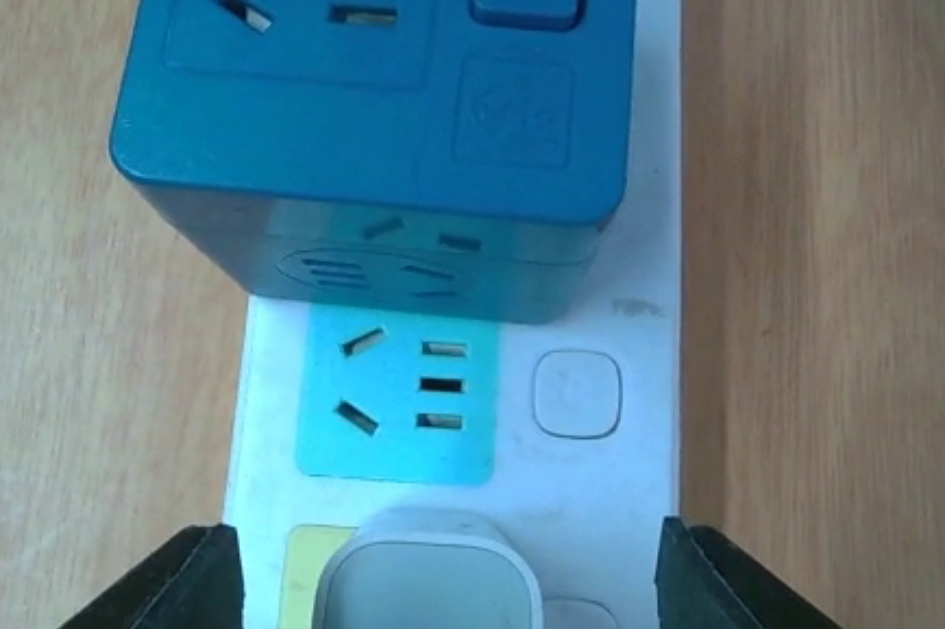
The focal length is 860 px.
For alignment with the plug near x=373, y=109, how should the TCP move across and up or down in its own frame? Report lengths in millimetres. 9 millimetres to the left, 46 millimetres up
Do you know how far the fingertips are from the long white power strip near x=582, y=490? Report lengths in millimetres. 56 millimetres
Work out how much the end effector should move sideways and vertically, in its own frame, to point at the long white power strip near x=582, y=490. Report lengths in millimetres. 23 millimetres to the right, 26 millimetres down
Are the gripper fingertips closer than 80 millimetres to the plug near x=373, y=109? Yes
